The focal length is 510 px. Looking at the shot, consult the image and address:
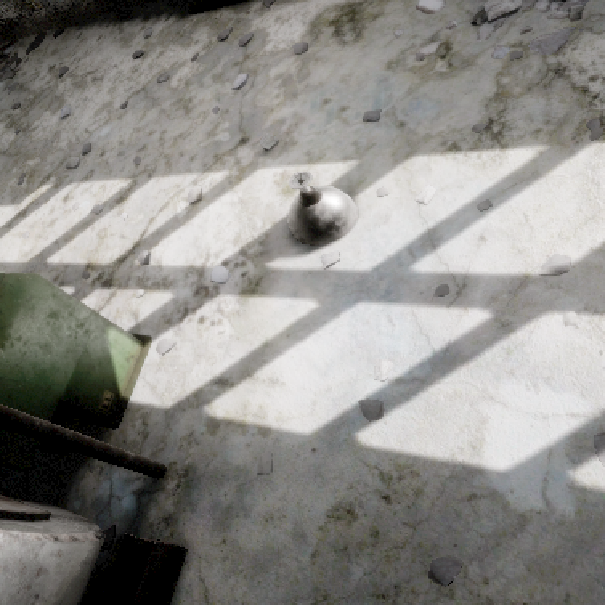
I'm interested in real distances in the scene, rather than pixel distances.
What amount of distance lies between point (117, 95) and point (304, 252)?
399 cm

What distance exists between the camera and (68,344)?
3910 mm

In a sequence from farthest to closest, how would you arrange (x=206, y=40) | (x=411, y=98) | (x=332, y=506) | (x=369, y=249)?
(x=206, y=40), (x=411, y=98), (x=369, y=249), (x=332, y=506)

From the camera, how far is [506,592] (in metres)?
2.54

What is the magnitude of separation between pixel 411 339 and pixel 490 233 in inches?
37.4

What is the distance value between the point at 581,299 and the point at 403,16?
3.45 m

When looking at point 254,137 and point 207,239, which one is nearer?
point 207,239

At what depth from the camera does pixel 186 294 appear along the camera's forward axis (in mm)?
4673

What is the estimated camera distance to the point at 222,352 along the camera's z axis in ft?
13.7

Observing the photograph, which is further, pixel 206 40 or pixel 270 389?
pixel 206 40

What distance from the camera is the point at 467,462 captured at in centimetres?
297

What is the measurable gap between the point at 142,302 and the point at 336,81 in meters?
2.79

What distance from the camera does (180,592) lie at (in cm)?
327

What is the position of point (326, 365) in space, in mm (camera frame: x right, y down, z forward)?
(181, 481, 3724)

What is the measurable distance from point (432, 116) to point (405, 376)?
2.32 meters

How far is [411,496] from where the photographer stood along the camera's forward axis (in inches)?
118

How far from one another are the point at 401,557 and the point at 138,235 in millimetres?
3997

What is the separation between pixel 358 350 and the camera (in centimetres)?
368

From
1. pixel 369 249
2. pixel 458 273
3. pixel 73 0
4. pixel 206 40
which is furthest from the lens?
pixel 73 0

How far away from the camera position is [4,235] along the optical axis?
6.43m

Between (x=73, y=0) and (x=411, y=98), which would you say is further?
(x=73, y=0)

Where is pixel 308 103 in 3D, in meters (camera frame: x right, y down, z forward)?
(0.07, -1.84, 5.27)

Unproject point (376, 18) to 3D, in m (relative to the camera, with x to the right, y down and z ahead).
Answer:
(0.73, -2.68, 5.48)
